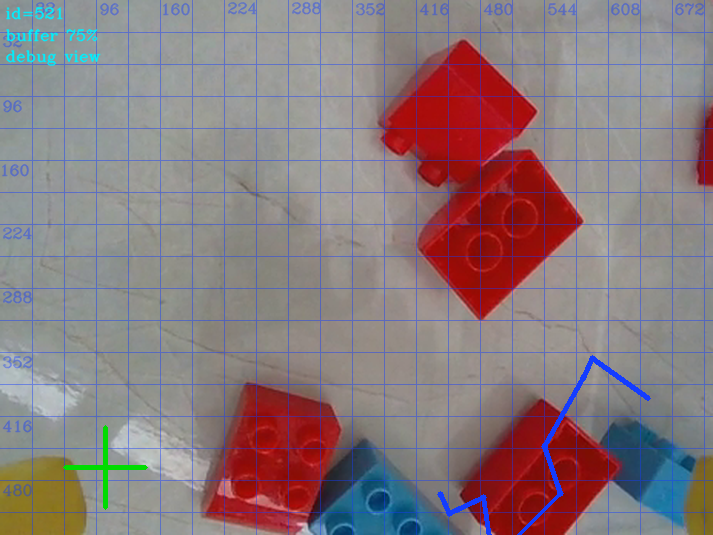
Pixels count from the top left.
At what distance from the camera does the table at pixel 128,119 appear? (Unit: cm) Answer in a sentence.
The depth is 18.5 cm.
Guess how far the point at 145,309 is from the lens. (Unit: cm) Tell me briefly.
About 19.5 cm.
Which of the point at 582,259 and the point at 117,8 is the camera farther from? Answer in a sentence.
The point at 582,259 is the more distant one.
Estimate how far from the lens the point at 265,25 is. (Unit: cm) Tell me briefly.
Roughly 18.8 cm.
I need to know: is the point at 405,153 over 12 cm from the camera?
yes
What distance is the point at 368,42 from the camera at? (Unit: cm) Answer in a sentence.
The depth is 19.5 cm.
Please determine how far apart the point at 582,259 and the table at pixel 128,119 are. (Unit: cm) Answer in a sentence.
It comes to 16.4 cm.
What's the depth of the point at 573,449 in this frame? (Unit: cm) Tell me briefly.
Around 21.3 cm.
